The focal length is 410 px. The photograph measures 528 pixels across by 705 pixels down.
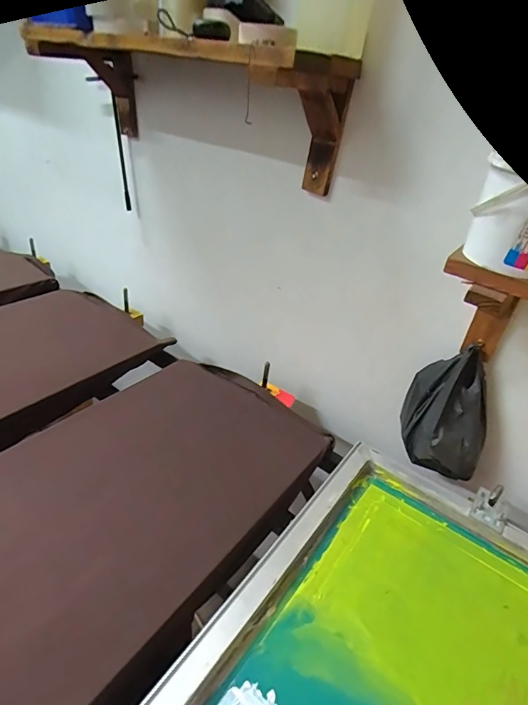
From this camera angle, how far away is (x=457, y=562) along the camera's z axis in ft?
2.04

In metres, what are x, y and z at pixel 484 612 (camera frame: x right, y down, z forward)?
(0.300, 0.353, 0.564)

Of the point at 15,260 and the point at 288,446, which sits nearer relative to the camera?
the point at 288,446

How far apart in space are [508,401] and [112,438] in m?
0.71

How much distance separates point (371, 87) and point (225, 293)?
0.94 metres

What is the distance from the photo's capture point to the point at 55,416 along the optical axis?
2.892 ft

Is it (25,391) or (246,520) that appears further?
(25,391)

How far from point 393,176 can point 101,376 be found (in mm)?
713

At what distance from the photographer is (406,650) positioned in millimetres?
512

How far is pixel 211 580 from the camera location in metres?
0.57

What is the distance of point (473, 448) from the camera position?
0.71m

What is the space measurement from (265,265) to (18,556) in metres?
1.12

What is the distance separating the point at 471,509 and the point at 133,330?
0.96m

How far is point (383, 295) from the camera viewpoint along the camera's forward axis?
34.18 inches

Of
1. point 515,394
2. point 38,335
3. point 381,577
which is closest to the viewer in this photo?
point 381,577

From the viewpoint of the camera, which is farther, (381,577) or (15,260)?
(15,260)

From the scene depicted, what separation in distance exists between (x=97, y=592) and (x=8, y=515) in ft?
0.60

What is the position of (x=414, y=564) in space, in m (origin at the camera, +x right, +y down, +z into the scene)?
(0.222, 0.313, 0.612)

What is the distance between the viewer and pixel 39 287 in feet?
4.06

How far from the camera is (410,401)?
76.1 cm

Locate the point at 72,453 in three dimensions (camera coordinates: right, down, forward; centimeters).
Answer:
(-33.0, 17.4, 71.5)

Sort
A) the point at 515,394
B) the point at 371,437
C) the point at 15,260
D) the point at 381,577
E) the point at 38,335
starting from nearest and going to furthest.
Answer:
1. the point at 381,577
2. the point at 515,394
3. the point at 371,437
4. the point at 38,335
5. the point at 15,260

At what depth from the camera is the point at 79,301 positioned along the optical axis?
117.0cm
